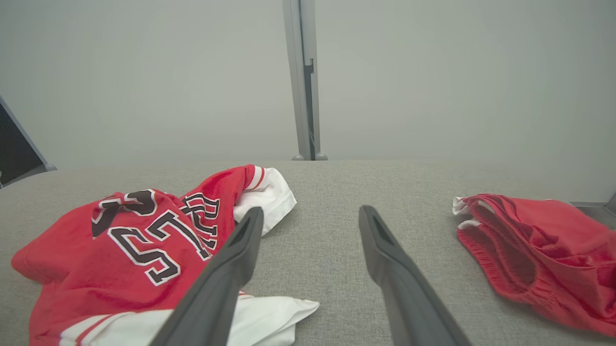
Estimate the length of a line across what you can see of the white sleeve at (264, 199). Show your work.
Physical span ≈ 5.8 cm
Edges: (245, 189), (288, 212)
Apparent span = √((288 - 245)² + (212 - 189)²) = 49 px
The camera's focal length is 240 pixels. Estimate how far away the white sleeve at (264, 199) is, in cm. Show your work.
Distance = focal length × physical span / apparent span = 240 × 5.8 / 49 = 28.4 cm
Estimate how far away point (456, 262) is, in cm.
22.7
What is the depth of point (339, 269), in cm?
22.7
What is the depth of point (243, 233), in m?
0.090
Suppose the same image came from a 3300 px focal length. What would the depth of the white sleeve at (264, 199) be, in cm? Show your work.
Distance = focal length × physical span / apparent span = 3300 × 5.8 / 49 = 390.6 cm
